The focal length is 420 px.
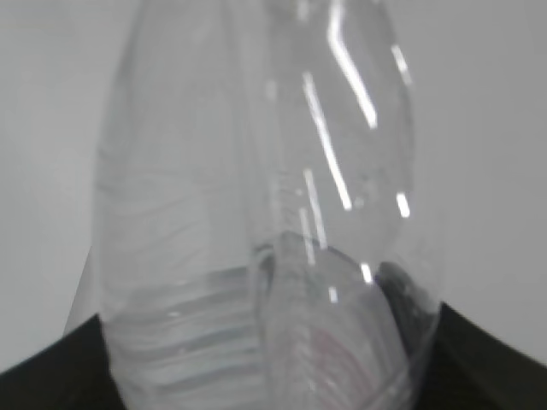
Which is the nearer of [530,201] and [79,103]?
[530,201]

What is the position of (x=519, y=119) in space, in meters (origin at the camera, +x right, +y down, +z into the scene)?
(0.206, -0.059, 0.358)

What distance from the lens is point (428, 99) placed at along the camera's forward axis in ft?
1.288

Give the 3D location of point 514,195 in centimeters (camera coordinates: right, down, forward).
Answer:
(20.4, 0.5, 36.1)

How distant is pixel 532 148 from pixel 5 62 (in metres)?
0.502

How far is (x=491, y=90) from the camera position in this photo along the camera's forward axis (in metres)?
0.367

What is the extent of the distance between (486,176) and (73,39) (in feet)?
1.496

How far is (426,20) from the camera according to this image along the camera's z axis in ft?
1.273

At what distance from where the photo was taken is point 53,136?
0.466 meters

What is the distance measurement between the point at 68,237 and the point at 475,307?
434 millimetres

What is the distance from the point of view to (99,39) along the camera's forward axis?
18.79 inches

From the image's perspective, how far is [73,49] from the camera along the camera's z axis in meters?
0.479

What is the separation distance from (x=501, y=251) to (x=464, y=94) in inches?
5.59

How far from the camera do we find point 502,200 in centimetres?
36.6

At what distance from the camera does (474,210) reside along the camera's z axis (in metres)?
0.376

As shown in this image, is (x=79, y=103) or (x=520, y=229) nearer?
(x=520, y=229)
